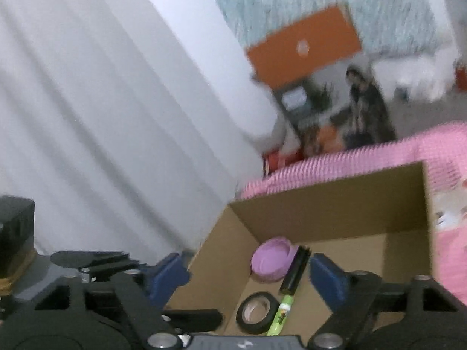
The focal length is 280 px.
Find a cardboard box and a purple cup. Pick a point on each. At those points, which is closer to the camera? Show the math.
Cardboard box: pixel (370, 222), depth ≈ 38.0 cm
Purple cup: pixel (273, 257), depth ≈ 46.6 cm
Depths: 38.0 < 46.6
Closer: cardboard box
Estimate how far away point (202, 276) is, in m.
0.40
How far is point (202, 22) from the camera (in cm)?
143.3
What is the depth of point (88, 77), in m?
1.12
